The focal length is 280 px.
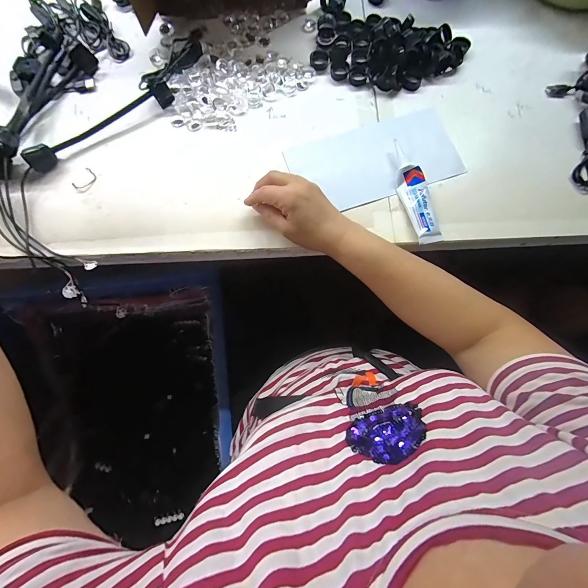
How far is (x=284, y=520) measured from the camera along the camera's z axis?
18.5cm

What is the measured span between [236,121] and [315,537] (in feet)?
1.574

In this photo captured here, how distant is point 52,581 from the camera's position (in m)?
0.159

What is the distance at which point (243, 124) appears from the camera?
40.9 cm

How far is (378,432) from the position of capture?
24.5 cm

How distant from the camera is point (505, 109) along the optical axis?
1.370 ft

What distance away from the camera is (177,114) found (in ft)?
1.349

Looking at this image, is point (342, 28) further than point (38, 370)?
No

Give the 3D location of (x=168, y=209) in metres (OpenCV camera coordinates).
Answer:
(-0.172, -0.115, 0.381)

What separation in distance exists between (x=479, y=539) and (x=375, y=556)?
5.9 centimetres

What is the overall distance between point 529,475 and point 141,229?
452 mm

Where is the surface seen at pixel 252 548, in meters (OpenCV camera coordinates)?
(-0.026, 0.157, 0.172)

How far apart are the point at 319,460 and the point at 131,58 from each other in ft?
2.007

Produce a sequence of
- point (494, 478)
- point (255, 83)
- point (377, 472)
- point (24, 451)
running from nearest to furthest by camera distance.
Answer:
1. point (494, 478)
2. point (377, 472)
3. point (24, 451)
4. point (255, 83)

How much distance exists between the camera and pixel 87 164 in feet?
1.291

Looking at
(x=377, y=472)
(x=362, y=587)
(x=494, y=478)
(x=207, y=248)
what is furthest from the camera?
(x=207, y=248)

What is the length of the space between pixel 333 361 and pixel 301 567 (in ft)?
0.791

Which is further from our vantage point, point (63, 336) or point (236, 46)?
point (63, 336)

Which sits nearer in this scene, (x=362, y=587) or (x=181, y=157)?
(x=362, y=587)

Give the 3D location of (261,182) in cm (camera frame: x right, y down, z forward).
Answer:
(-4.0, -13.5, 33.9)

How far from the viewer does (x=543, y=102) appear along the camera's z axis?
1.359ft

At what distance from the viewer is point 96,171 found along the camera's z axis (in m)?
0.391

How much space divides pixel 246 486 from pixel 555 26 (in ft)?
2.560
